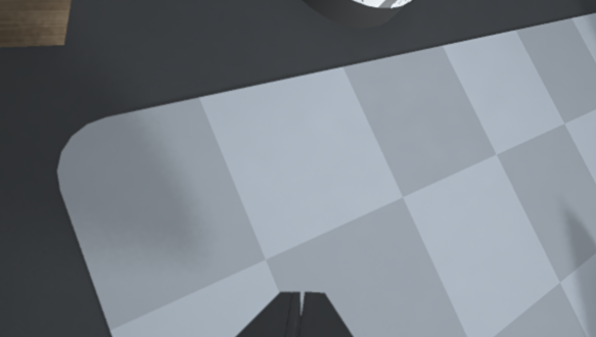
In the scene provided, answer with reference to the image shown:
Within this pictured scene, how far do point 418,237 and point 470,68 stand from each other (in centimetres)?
9.0

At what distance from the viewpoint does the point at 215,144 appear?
6.33 inches

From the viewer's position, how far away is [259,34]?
0.597 ft

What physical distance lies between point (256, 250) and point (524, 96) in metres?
0.160

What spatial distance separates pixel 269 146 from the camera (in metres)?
0.169

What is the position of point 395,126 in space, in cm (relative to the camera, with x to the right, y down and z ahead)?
(3.8, -1.6, 19.6)

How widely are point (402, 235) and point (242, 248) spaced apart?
0.195 feet

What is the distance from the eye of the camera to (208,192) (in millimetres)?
155

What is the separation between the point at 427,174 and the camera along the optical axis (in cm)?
19.6

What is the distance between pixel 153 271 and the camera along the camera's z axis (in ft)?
0.465

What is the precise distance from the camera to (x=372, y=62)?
0.661ft

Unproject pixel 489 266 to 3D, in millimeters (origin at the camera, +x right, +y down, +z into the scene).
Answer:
(74, 38, 195)

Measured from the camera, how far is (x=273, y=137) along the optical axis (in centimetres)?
17.1

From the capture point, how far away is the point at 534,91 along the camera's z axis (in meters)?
0.245

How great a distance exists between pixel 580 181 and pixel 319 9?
151mm

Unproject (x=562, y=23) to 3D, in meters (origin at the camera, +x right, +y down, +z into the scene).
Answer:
(0.152, -0.083, 0.279)
